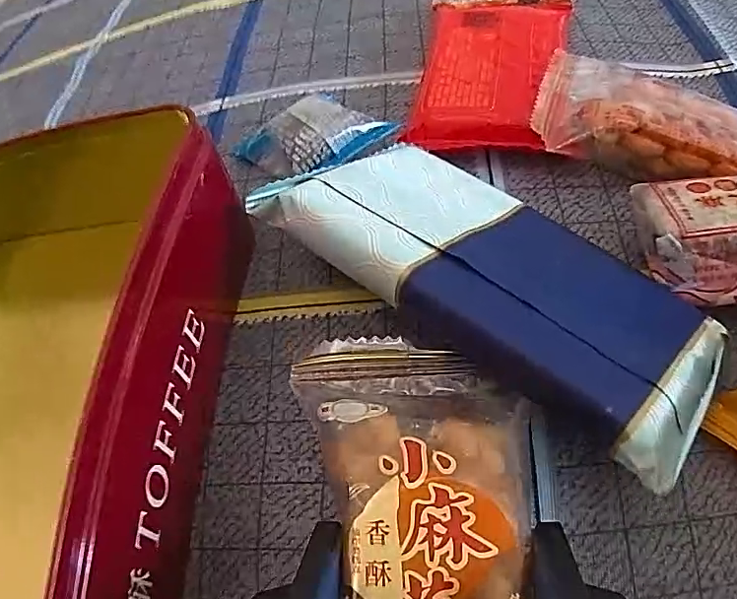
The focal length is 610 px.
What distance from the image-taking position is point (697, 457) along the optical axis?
0.424 ft

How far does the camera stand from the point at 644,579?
0.116 metres

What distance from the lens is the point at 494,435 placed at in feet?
0.388

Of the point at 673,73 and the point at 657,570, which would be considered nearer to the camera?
the point at 657,570

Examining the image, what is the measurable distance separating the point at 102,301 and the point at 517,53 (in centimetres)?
17.2

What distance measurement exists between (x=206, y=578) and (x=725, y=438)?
0.133m

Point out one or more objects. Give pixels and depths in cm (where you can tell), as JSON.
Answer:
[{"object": "open red toffee tin", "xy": [149, 426], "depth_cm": 12.8}, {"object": "red packet", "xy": [485, 74], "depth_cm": 20.6}, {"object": "blue-and-white box", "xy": [505, 287], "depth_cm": 13.7}, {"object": "clear twisted-snack packet", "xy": [432, 565]}]

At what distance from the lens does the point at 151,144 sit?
17.5 cm

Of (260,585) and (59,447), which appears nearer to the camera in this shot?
(260,585)

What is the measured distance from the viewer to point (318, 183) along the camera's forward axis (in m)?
0.167

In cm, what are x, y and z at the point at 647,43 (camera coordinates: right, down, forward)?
(11.7, -11.6, 22.9)

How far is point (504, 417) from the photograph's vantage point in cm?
12.3

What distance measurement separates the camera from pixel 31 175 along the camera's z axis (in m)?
0.189

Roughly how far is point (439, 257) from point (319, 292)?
0.046 meters

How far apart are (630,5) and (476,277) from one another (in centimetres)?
20.3

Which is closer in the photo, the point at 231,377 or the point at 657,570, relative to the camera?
the point at 657,570

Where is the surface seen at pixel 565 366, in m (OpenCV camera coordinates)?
(0.041, 0.013, 0.122)

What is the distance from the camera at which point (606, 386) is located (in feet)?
0.384
